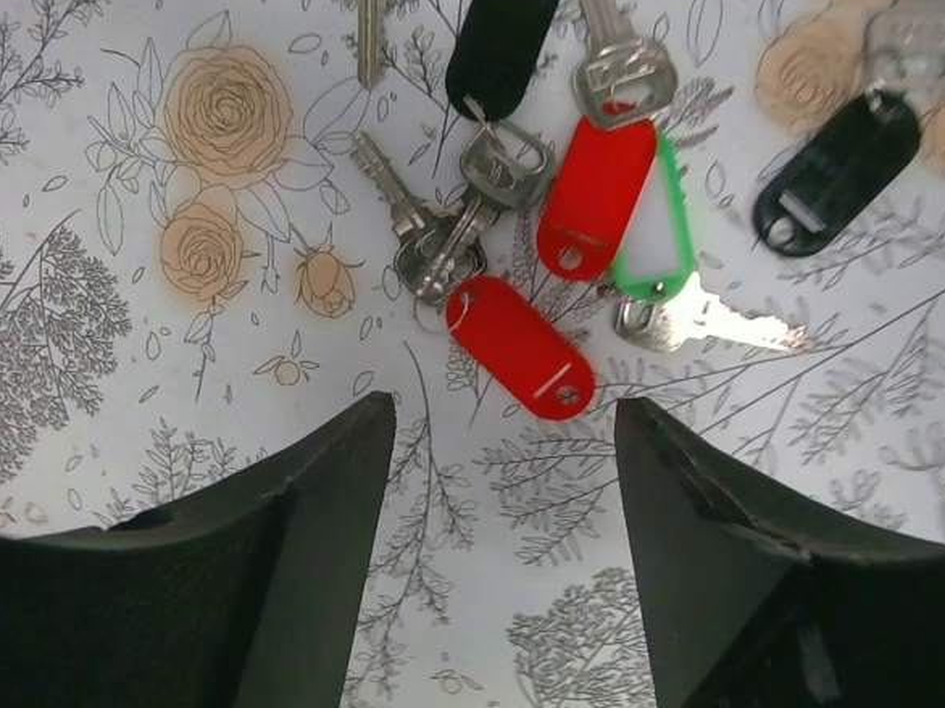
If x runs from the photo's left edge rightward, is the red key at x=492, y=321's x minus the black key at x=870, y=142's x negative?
yes
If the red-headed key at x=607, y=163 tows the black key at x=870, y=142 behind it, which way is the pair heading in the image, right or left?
left
